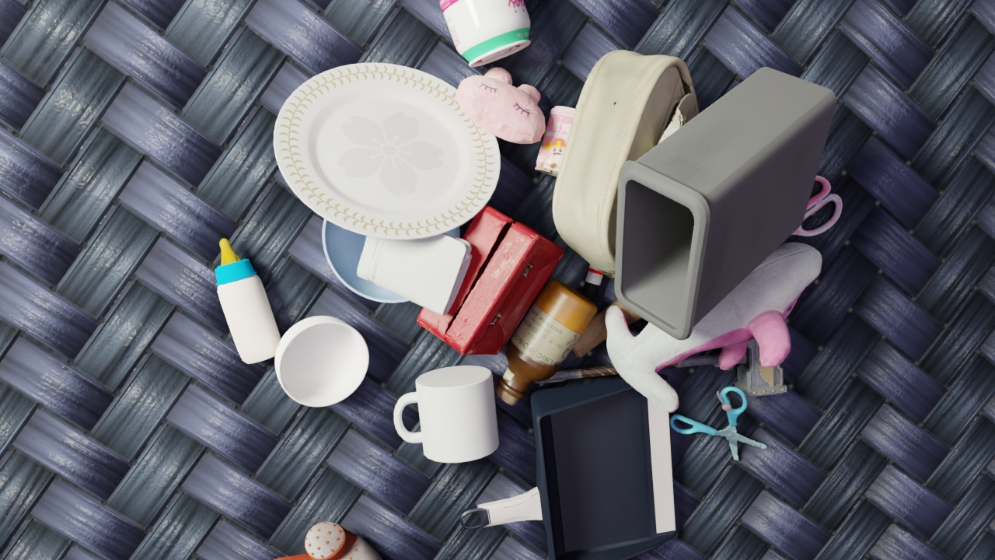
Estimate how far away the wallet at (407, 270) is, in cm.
76.0
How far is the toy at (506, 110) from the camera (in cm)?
80.8
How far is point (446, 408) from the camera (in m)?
0.80
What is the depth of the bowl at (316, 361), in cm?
83.4
